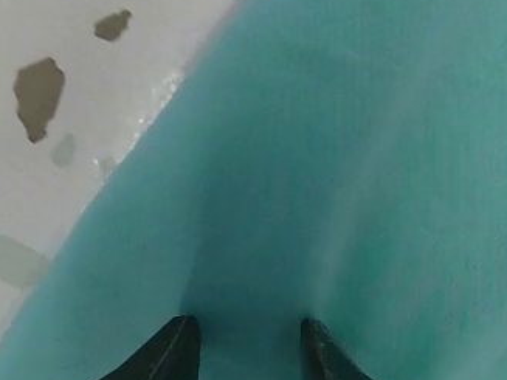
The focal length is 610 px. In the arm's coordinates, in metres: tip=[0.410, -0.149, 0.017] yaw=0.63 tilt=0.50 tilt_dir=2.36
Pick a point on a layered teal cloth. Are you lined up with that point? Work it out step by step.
Layered teal cloth: at (469, 140)
Going straight down, the gripper lands at: (249, 321)
Gap right in the image ≈ 0.049 m
Gap up in the image ≈ 0.047 m
Image right, in the arm's axes = (cos(yaw), sin(yaw)) = (cos(0.63), sin(0.63)) = (0.808, 0.589)
Image up, in the arm's axes = (-sin(yaw), cos(yaw)) = (-0.589, 0.808)
Move = gap right × image right + gap up × image up = 0.049 × (0.808, 0.589) + 0.047 × (-0.589, 0.808) = (0.012, 0.067) m
New position = tip + move = (0.410, -0.149) + (0.012, 0.067) = (0.422, -0.082) m
Distance to move = √(0.012² + 0.067²) = 0.068 m
Lined up (within 0.02 m)? 0.068 ≥ 0.02, so no
